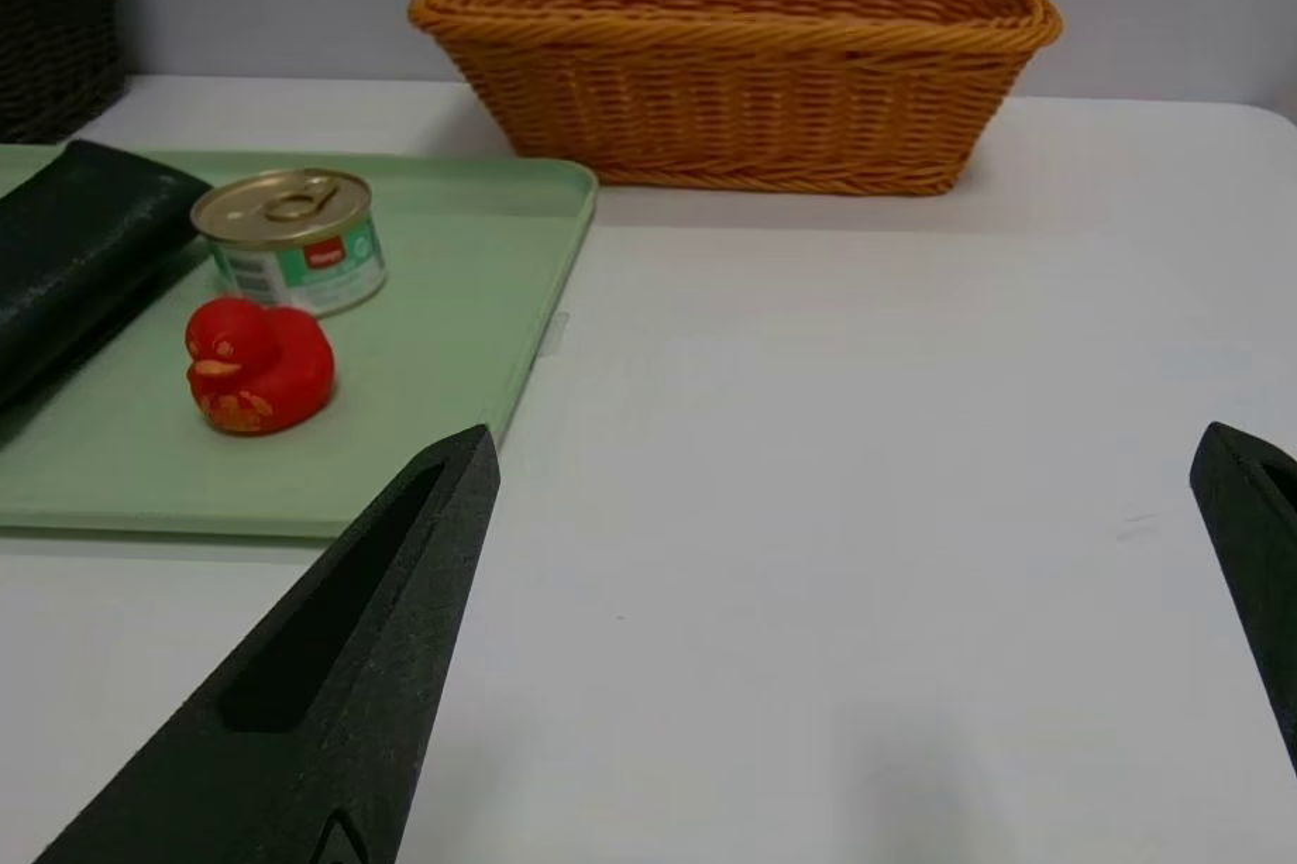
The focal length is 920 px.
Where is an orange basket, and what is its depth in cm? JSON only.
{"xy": [695, 83], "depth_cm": 41.1}
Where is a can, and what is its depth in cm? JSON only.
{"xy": [282, 221], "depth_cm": 34.4}
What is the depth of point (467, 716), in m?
0.224
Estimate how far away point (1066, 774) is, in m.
0.214
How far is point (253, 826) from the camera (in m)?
0.063
